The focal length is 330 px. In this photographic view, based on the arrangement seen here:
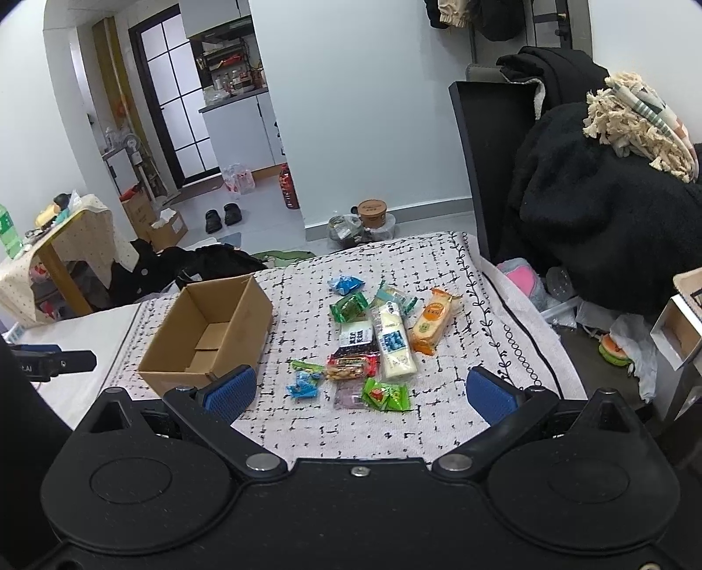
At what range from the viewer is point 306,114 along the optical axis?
4.405ft

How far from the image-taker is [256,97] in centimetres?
222.3

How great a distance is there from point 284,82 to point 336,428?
4.657ft

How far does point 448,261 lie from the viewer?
1.921 feet

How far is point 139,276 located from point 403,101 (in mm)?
1586

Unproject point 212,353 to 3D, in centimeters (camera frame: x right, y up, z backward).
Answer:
(-27.0, -11.7, -54.4)

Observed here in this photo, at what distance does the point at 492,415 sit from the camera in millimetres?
102

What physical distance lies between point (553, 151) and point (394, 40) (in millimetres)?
1161

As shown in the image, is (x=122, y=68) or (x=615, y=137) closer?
(x=615, y=137)

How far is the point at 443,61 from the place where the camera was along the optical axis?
1.20 m

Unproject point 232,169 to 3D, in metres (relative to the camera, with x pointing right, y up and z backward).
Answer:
(-1.055, 0.979, -2.415)

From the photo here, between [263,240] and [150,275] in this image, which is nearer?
[150,275]

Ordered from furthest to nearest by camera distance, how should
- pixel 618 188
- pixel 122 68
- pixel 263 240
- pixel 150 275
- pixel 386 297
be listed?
pixel 122 68 > pixel 263 240 > pixel 150 275 > pixel 386 297 > pixel 618 188

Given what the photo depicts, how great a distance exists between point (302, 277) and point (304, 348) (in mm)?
182

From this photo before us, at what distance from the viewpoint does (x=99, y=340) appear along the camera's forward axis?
63.4 centimetres

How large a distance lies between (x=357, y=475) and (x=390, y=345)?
392 millimetres

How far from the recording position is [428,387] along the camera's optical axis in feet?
1.37

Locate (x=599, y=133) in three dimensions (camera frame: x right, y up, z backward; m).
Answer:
(0.359, 0.235, -0.354)

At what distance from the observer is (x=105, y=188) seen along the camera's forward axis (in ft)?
4.80

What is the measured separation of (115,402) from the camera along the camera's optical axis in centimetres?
6.9

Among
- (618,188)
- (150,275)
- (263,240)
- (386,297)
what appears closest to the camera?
(618,188)

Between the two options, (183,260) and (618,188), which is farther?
(183,260)

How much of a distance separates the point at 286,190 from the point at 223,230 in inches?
20.02
